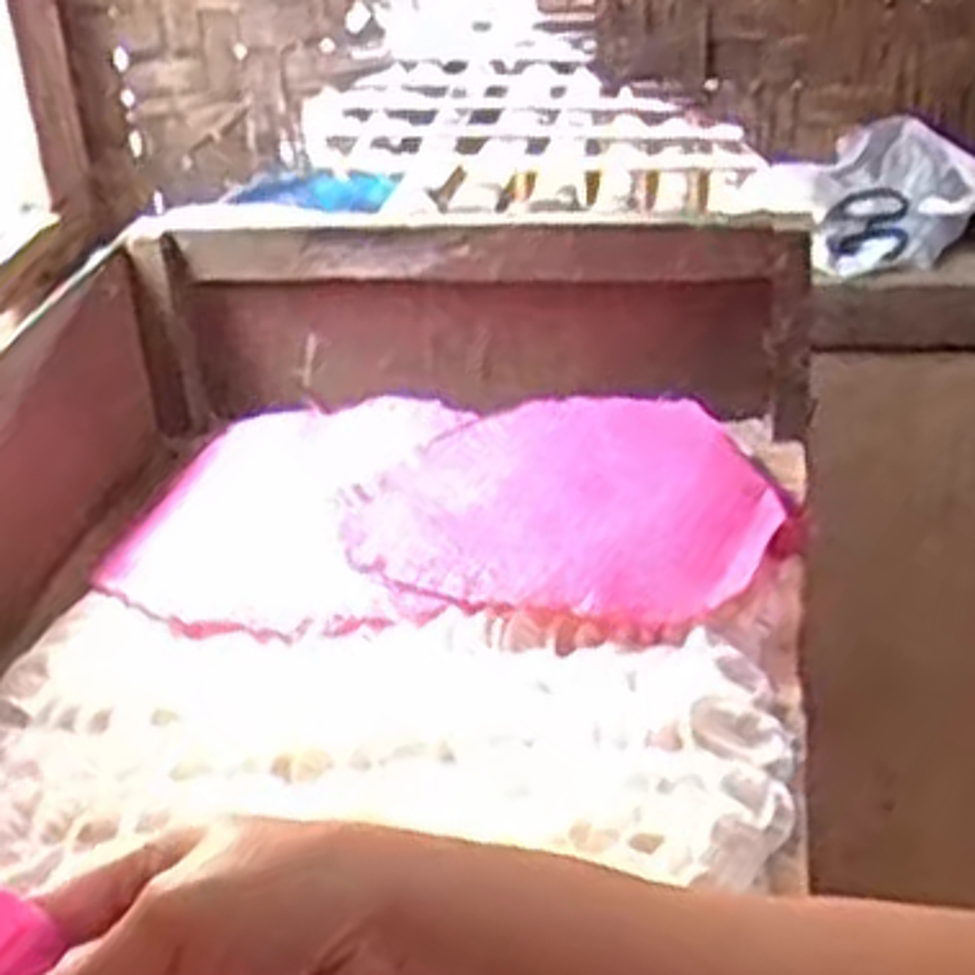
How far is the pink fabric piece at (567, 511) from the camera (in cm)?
118.5
